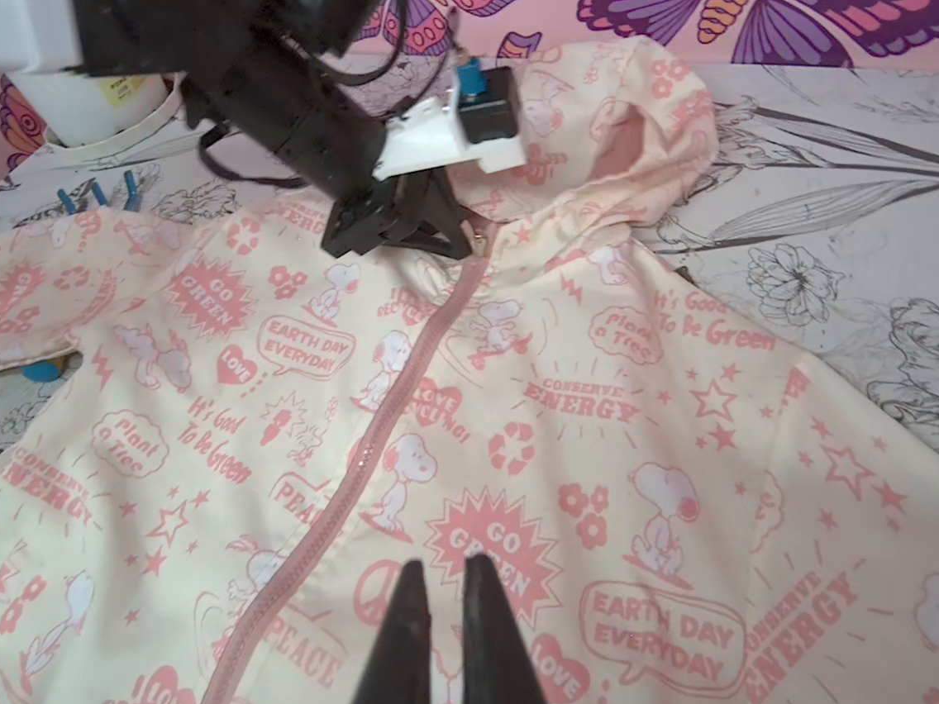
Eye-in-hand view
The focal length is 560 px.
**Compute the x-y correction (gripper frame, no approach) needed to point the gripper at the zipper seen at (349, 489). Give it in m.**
left by 0.058m, down by 0.163m

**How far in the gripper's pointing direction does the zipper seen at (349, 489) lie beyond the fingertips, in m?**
0.177m

